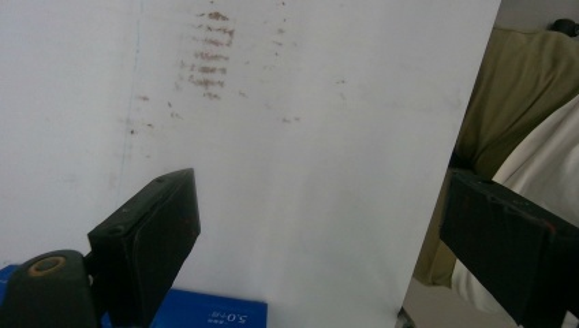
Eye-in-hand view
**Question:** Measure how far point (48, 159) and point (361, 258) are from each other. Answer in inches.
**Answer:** 12.0 in

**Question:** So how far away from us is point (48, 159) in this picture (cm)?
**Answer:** 26.2 cm

